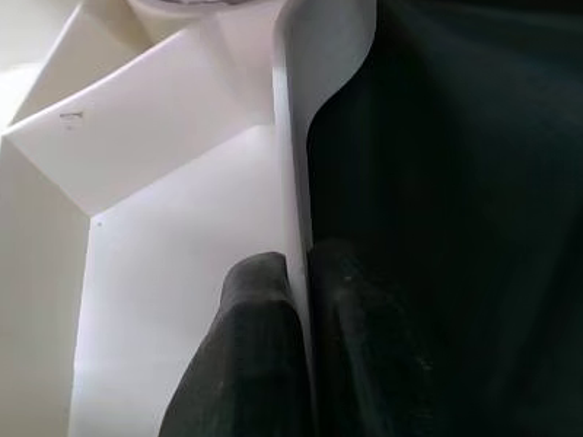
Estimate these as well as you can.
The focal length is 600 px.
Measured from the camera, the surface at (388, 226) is 11.3 cm away.
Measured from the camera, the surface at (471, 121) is 11.7 cm away.
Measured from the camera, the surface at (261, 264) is 8.6 cm away.
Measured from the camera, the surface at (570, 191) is 10.6 cm away.
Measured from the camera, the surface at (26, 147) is 12.5 cm away.
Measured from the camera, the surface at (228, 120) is 13.2 cm away.
